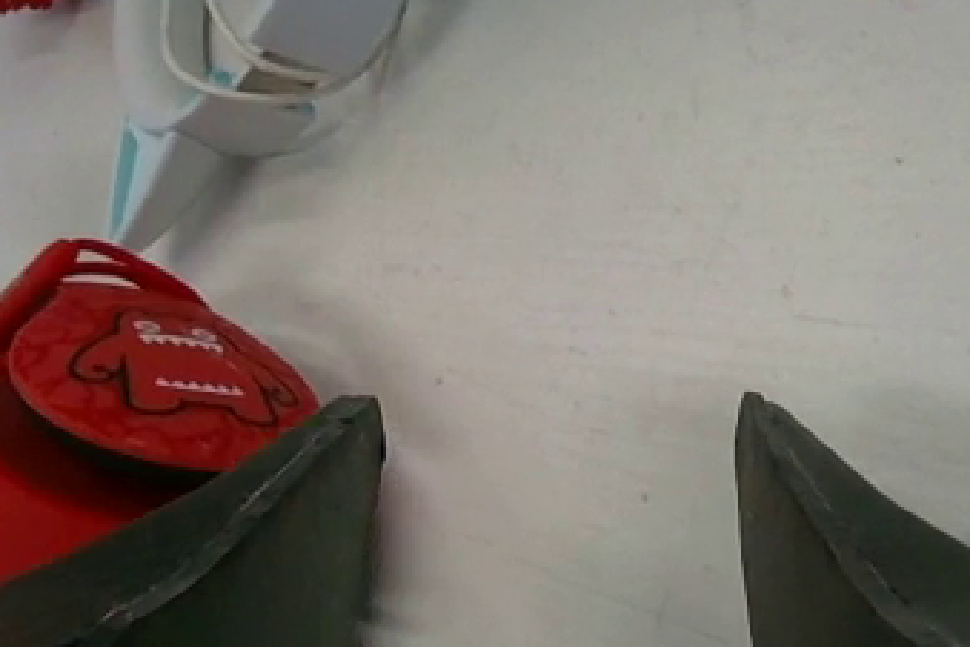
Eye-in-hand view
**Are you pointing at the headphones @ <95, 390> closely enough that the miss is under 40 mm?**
Nope

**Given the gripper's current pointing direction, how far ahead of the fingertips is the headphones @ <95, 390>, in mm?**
30

